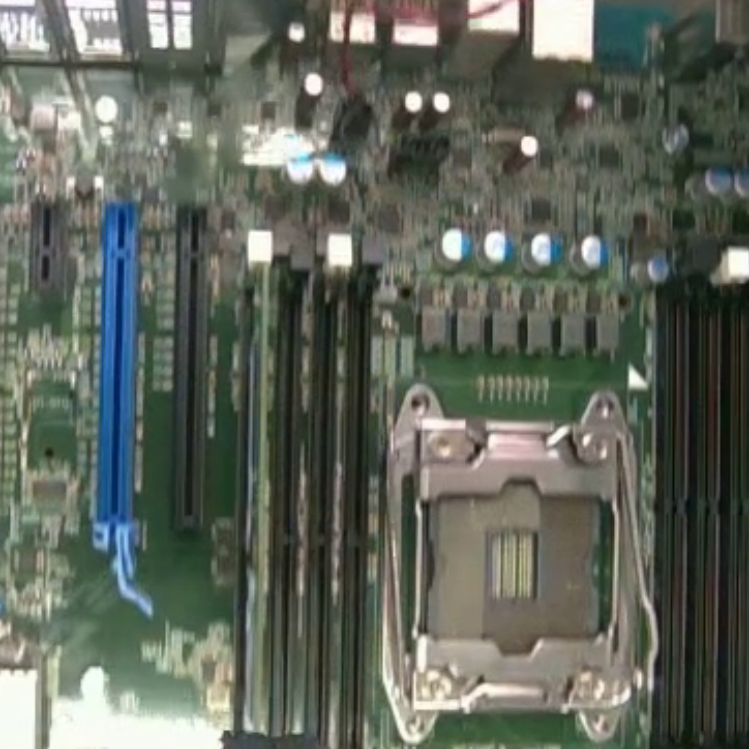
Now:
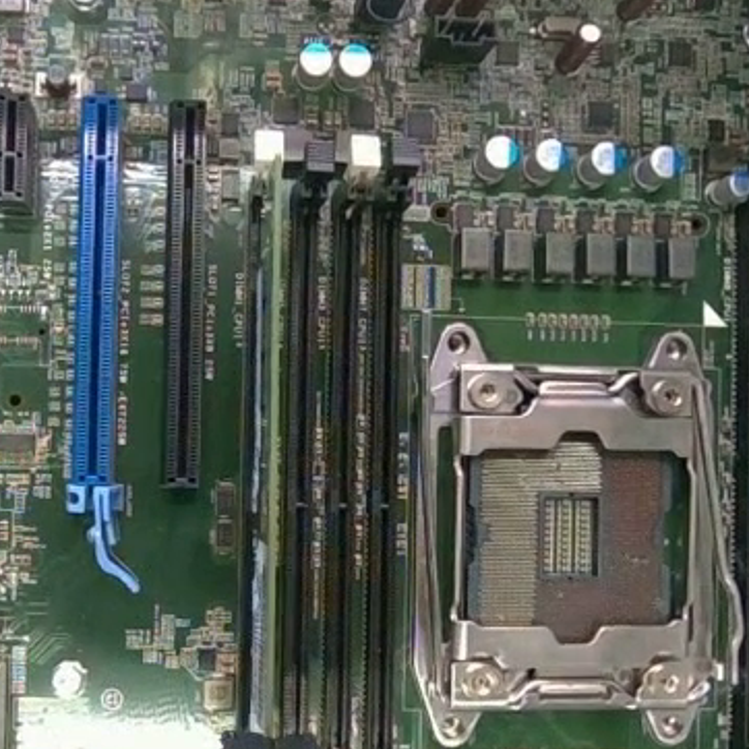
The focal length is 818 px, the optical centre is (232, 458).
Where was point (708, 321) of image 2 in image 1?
[632, 383]
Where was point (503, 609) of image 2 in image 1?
[457, 626]
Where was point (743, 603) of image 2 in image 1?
[659, 621]
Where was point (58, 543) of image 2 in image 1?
[86, 571]
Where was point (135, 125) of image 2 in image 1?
[149, 223]
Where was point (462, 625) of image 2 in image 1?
[422, 640]
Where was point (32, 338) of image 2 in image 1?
[63, 401]
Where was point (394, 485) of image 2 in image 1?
[365, 523]
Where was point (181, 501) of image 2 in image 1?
[187, 537]
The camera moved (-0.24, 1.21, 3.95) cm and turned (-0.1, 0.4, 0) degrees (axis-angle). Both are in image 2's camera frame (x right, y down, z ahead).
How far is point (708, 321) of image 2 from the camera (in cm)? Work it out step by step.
Match in image 1: (632, 383)
Lens distortion: small
Corrected for the turn = (632, 383) rotated by (0.1, -0.4, 0) degrees = (625, 382)
Parallax in x = 625 - 708 = -83 px
Pixels from centre = 625 - 232 = 393 px
Depth = (focal length × move right - pixels from centre × move ahead) / parallax = (818 × (-0.24) - 393 × 3.95) / (-83) = (-196.32 - 1552.35) / (-83) = -1748.67 / (-83) = 21.1 cm
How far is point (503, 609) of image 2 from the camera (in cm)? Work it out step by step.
Match in image 1: (457, 626)
Lens distortion: small
Corrected for the turn = (457, 626) rotated by (0.1, -0.4, 0) degrees = (451, 624)
Parallax in x = 451 - 503 = -52 px
Pixels from centre = 451 - 232 = 219 px
Depth = (focal length × move right - pixels from centre × move ahead) / parallax = (818 × (-0.24) - 219 × 3.95) / (-52) = (-196.32 - 865.05) / (-52) = -1061.37 / (-52) = 20.4 cm
